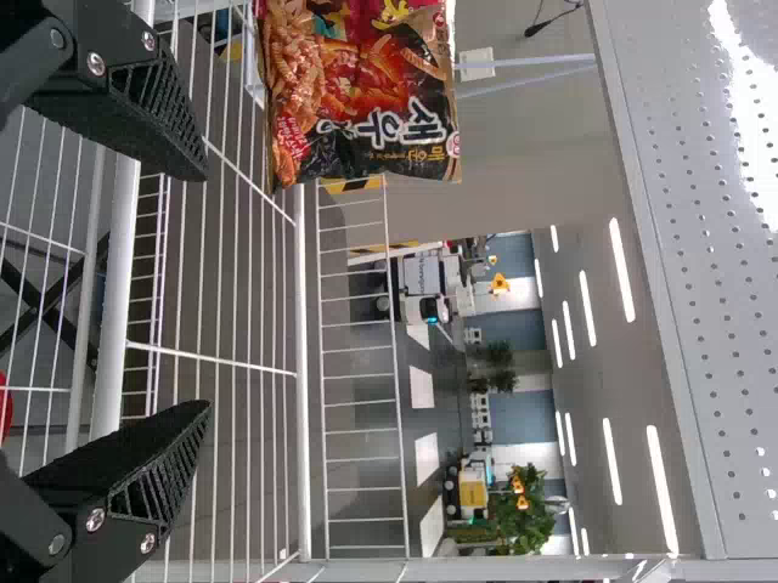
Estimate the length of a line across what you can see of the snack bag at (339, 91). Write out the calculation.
True size ~ 18.0 cm
Opposite edges: (266, 93), (452, 88)
Apparent size = sqrt((452 - 266)**2 + (93 - 88)**2) = 186 px
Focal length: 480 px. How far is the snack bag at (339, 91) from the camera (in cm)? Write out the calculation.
Distance from the camera = focal length * true size / apparent size = 480 * 18.0 / 186 = 46.5 cm
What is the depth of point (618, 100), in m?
0.487
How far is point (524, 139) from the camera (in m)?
1.579
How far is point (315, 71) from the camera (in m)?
0.467
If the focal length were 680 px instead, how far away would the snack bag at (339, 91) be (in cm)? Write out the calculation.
Distance from the camera = focal length * true size / apparent size = 680 * 18.0 / 186 = 65.8 cm
